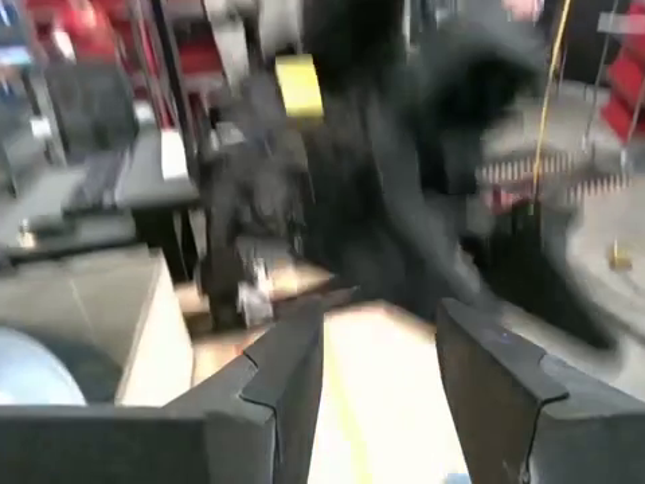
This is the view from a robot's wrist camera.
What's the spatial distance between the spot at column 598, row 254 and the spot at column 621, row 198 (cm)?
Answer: 102.4 centimetres
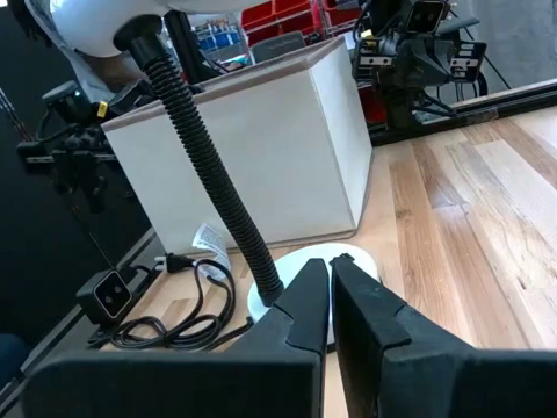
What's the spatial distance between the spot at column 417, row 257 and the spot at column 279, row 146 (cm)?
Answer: 19.2 centimetres
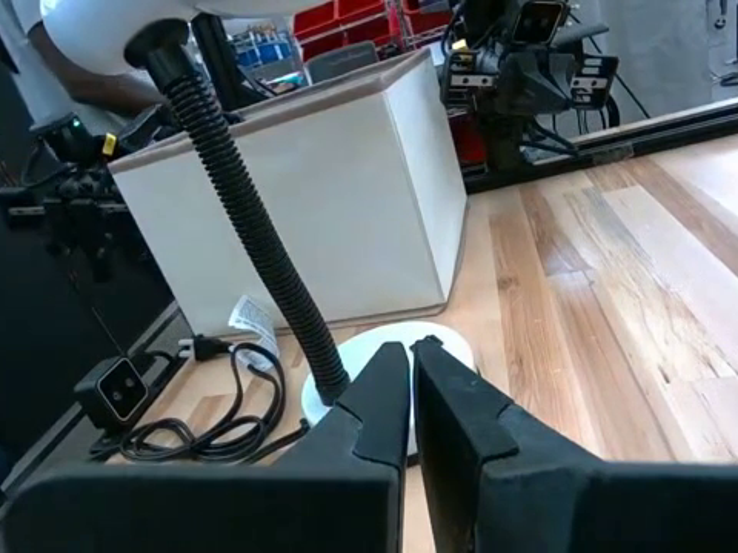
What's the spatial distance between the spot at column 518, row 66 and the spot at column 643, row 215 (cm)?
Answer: 19.6 centimetres
